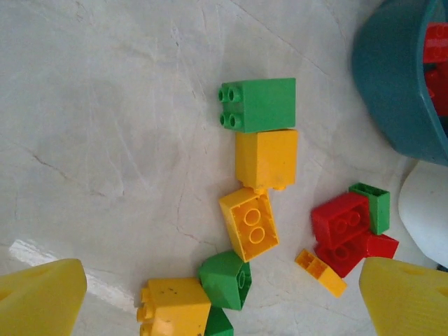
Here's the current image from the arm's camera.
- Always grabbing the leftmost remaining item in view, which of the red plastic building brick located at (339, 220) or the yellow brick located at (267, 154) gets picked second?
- the red plastic building brick
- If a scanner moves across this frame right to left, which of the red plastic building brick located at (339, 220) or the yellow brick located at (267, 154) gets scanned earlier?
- the red plastic building brick
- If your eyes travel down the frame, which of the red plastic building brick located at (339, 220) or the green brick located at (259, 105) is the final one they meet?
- the red plastic building brick
